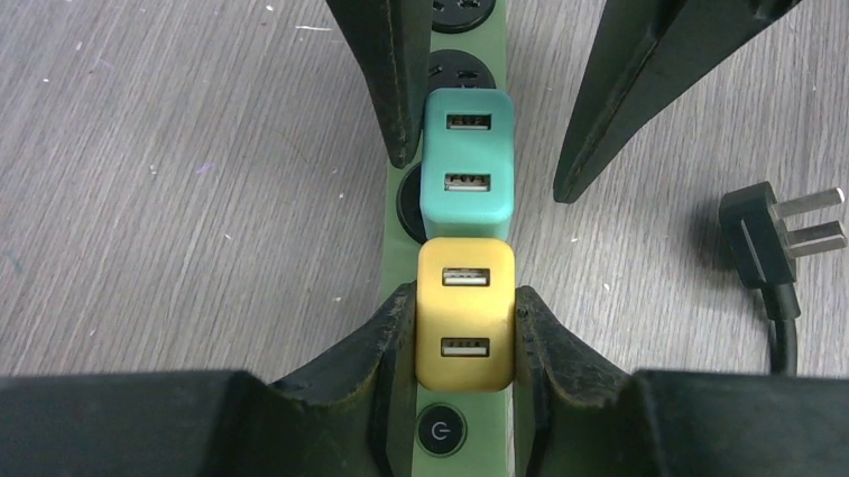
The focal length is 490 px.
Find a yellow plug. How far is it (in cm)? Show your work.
Location: (464, 315)
Endpoints: (464, 392), (466, 238)
Size in pixels = √((466 − 464)² + (392 − 238)²) = 154 px
True size ≈ 3.9 cm
Depth = focal length × true size / size in pixels = 490 × 3.9 / 154 = 12.4 cm
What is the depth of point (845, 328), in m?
0.198
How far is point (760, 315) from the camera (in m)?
0.199
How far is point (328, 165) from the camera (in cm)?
21.3
